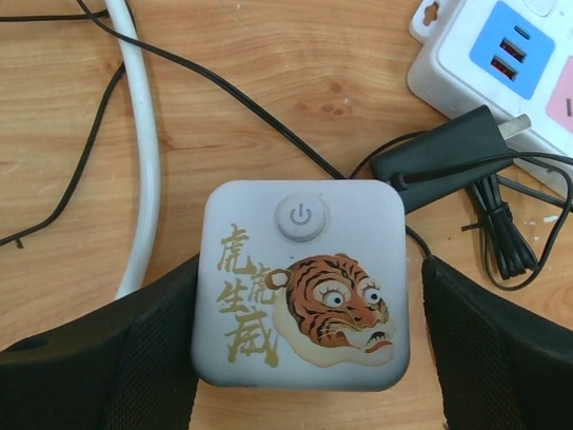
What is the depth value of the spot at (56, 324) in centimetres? 17.9 cm
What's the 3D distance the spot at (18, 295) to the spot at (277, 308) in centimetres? 12.0 cm
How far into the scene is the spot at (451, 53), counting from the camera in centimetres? 18.4 cm
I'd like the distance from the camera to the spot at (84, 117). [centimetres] 18.8 cm
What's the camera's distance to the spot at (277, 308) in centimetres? 10.9 cm
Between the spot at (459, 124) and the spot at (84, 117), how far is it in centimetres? 14.7 cm
